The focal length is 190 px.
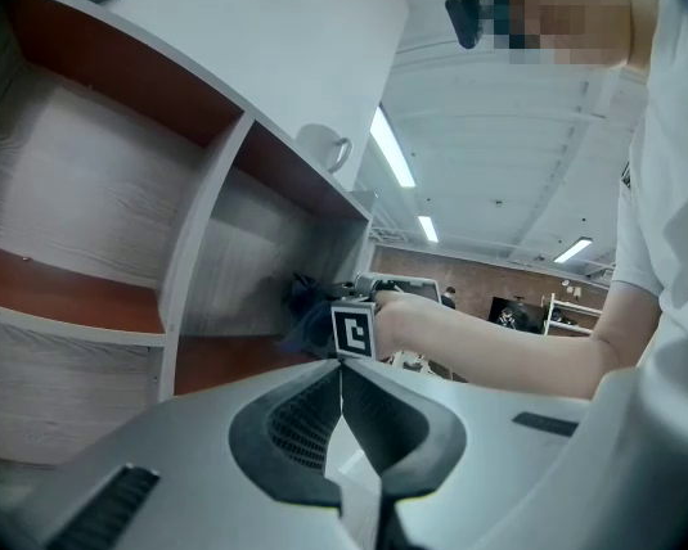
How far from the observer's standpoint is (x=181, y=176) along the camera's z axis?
19.3 centimetres

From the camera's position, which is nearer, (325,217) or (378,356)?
(378,356)

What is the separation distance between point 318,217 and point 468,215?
3818 mm

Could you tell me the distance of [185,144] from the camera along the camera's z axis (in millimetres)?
182

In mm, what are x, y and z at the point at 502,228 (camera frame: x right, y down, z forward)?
(3142, -889, 3169)

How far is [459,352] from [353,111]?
1.940 ft

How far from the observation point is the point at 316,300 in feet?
1.001

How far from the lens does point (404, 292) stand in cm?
22.9

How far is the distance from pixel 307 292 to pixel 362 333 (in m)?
0.163

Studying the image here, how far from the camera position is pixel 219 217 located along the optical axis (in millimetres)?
251

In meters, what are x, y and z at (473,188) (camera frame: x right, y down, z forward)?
(1.953, -1.276, 2.430)

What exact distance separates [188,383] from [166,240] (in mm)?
176

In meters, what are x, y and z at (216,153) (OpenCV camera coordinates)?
(-0.118, -0.111, 0.140)

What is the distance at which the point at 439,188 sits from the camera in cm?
276.1

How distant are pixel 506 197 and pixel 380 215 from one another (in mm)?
2662

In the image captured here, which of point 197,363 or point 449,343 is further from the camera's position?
point 197,363

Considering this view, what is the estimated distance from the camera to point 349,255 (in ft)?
1.176

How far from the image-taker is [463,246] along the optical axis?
4442 mm

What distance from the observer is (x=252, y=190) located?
283mm

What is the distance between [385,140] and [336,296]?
185.8cm

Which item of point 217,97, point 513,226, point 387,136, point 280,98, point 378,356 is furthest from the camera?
point 513,226

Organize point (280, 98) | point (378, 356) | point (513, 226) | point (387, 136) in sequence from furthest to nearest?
1. point (513, 226)
2. point (387, 136)
3. point (280, 98)
4. point (378, 356)

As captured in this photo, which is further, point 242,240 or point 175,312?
point 242,240
